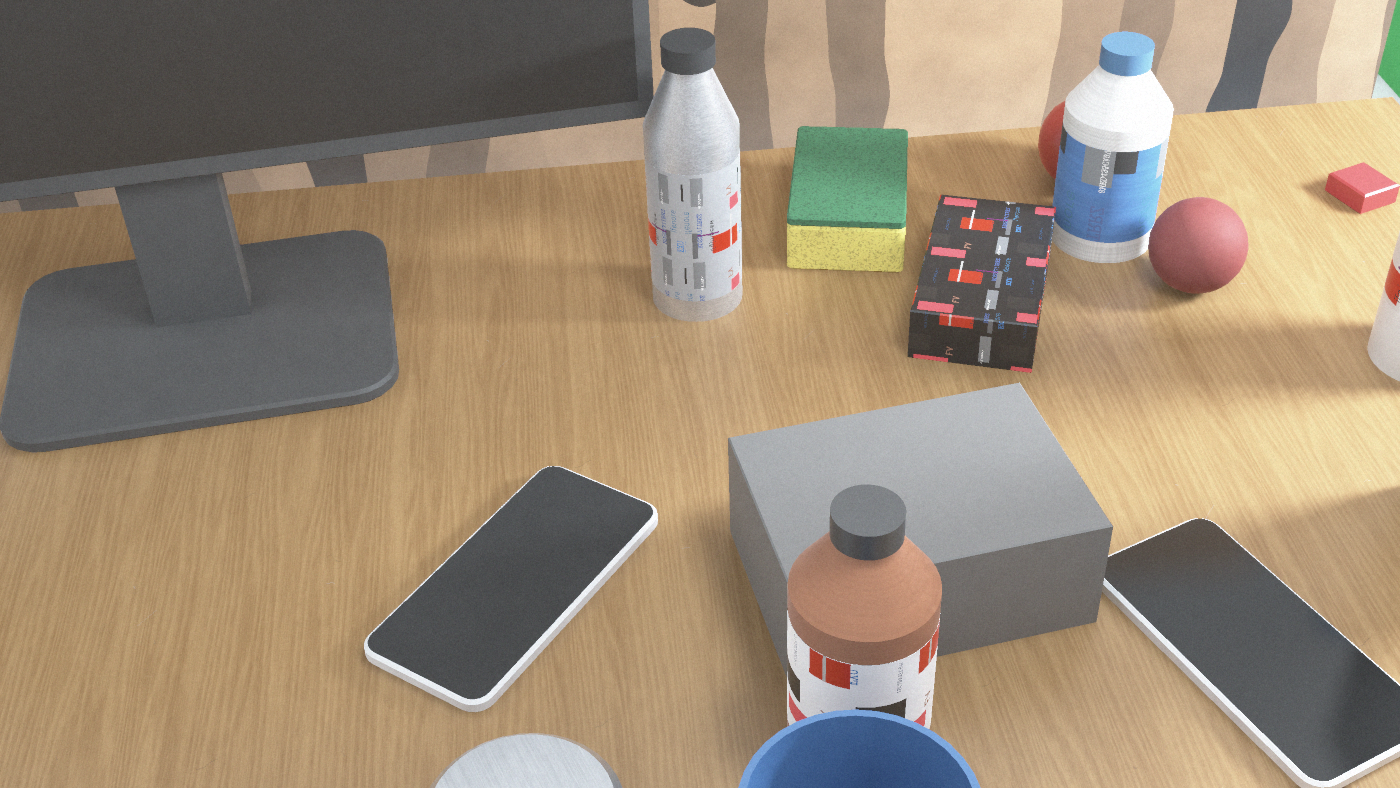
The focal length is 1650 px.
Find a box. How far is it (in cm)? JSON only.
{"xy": [958, 499], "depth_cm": 76.0}
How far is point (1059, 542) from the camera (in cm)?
74.2
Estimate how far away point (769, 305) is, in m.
0.99
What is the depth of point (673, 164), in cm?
91.3
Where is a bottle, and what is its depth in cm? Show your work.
Position in the image: (863, 614)
Endpoints: (788, 604), (940, 607)
Size in pixels = √((940 - 788)² + (607 - 604)²) = 152 px
True size ≈ 6.1 cm
Distance = focal length × true size / size in pixels = 1650 × 6.1 / 152 = 66.2 cm
